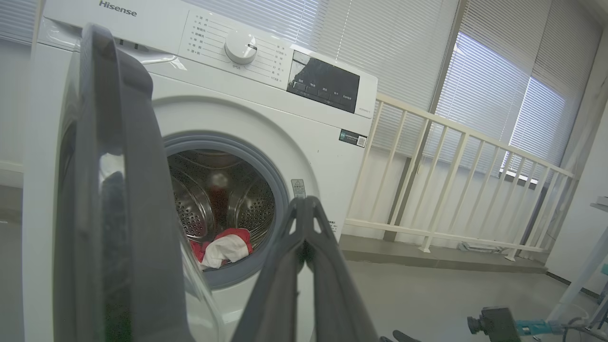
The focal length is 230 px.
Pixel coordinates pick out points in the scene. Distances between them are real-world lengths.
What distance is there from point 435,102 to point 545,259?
64.44 inches

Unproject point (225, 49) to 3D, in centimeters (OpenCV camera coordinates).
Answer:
(-13.0, -22.0, 37.7)

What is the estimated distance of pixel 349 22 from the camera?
4.172 feet

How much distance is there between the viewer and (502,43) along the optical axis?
1442 mm

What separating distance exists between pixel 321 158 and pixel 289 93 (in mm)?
137

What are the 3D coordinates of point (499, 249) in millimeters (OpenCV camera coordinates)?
(1473, 504, 1688)

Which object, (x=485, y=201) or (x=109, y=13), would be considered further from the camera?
(x=485, y=201)

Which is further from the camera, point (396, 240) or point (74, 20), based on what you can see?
point (396, 240)

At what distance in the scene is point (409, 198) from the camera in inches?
58.83

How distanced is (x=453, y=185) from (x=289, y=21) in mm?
1412

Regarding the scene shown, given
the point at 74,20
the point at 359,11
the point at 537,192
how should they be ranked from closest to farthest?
1. the point at 74,20
2. the point at 359,11
3. the point at 537,192

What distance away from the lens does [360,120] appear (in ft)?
1.52

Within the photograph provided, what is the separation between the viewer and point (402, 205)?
1.49 meters

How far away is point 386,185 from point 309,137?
3.778 ft

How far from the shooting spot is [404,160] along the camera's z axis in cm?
145.0

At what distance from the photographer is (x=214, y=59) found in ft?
1.24

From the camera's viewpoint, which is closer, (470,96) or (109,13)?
(109,13)

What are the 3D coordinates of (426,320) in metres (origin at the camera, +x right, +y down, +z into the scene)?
(0.561, 0.634, 1.036)

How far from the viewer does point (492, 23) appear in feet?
4.60

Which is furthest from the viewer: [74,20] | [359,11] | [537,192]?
[537,192]

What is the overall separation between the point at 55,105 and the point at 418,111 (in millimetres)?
1445

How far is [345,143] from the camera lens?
0.47 meters

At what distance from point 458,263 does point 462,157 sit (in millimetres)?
696
